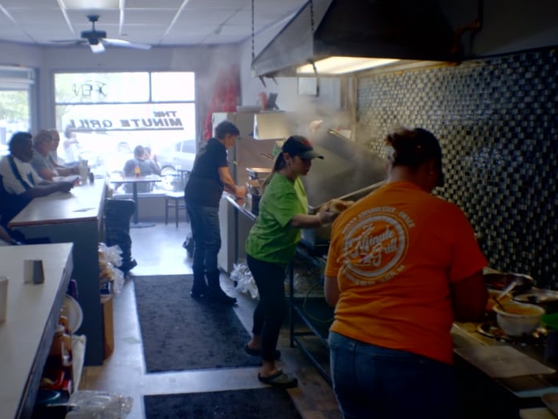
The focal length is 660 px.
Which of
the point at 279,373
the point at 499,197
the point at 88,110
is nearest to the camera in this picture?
the point at 499,197

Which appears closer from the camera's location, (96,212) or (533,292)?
(533,292)

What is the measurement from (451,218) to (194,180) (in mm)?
3722

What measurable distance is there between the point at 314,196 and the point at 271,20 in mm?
3475

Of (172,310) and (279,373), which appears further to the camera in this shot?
(172,310)

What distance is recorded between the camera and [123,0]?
5.66 metres

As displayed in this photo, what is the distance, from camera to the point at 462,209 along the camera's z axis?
3.34 meters

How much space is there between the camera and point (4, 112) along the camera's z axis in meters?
9.00

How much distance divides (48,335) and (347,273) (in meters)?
0.96

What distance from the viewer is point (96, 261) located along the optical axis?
3976mm

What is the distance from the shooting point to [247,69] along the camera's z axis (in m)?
8.90

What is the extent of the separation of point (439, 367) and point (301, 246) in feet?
6.82

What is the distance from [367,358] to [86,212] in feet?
8.96

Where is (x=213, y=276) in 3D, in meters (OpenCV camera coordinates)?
(-0.55, 0.56, 5.47)

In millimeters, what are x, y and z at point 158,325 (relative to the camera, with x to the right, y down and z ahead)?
(-903, 867, 4895)

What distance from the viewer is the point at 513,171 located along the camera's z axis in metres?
2.87

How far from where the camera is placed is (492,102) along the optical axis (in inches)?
116

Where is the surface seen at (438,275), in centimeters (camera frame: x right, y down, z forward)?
(43, 18, 184)

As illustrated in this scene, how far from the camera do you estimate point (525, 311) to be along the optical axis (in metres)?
2.30

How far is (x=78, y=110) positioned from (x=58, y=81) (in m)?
0.51

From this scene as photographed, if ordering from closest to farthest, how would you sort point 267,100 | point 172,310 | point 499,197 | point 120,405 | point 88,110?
point 120,405 < point 499,197 < point 172,310 < point 267,100 < point 88,110

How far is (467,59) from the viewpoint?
313 centimetres
